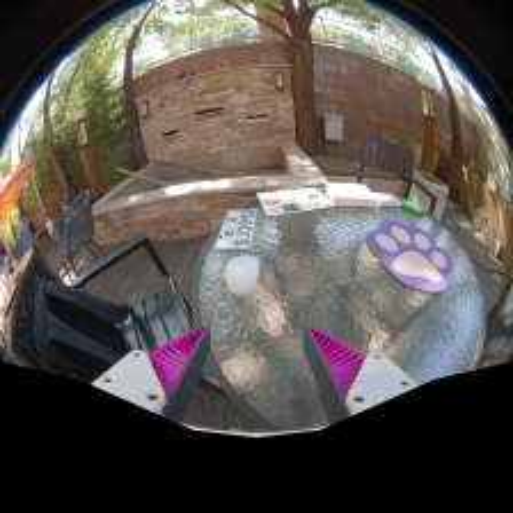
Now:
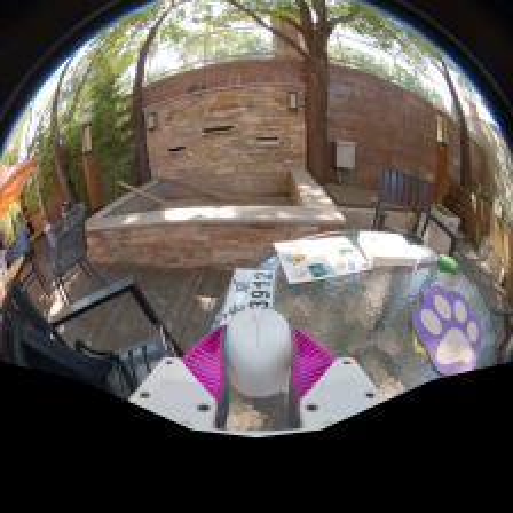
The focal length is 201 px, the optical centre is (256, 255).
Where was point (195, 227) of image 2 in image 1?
[194, 199]
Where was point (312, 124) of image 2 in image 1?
[300, 101]
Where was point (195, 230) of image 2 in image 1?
[194, 201]
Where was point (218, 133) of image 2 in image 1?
[210, 115]
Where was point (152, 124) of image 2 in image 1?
[145, 112]
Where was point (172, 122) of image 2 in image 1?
[164, 108]
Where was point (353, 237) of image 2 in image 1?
[323, 187]
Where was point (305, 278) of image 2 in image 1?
[279, 212]
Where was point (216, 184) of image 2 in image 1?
[211, 162]
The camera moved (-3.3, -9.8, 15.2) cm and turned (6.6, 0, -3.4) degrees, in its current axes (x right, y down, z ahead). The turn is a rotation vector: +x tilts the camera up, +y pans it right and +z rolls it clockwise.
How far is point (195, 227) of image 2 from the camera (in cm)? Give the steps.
Match in image 1: (194, 199)
Lens distortion: small
Without the rotation = (194, 199) rotated by (-6.6, 0, 3.4) degrees = (198, 220)
Disparity in y = 220 - 227 = -7 px, too small to triangulate
Estimated depth ≈ 139.8 cm
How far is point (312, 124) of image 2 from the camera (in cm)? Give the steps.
Match in image 1: (300, 101)
Lens distortion: too large to triangulate
Estimated depth ≈ 229.2 cm
